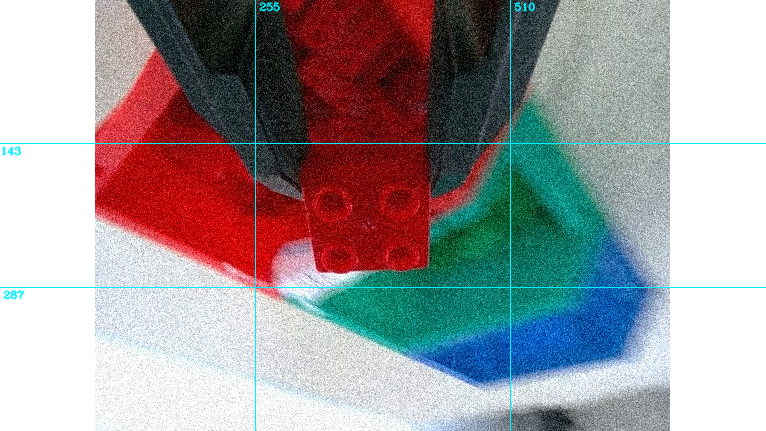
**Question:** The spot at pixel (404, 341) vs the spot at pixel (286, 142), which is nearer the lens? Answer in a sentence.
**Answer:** The closer one is the spot at pixel (286, 142).

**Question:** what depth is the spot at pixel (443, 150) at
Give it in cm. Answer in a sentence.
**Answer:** It's about 7.0 cm away.

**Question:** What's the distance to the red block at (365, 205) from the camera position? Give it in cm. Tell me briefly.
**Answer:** 8.8 cm or so.

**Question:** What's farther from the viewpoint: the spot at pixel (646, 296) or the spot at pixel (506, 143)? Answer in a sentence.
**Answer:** I think the spot at pixel (646, 296).

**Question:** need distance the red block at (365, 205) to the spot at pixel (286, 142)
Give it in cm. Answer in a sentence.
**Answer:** I'd say 2.5 cm.

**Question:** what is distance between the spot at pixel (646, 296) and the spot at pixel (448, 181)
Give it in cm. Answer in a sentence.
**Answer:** I get 30.7 cm.

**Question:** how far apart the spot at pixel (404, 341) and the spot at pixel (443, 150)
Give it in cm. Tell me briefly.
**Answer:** Roughly 23.7 cm in a straight line.

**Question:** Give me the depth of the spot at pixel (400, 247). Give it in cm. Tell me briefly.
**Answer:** Maybe 9.6 cm.

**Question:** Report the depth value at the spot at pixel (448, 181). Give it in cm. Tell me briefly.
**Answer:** Somewhere near 8.4 cm.

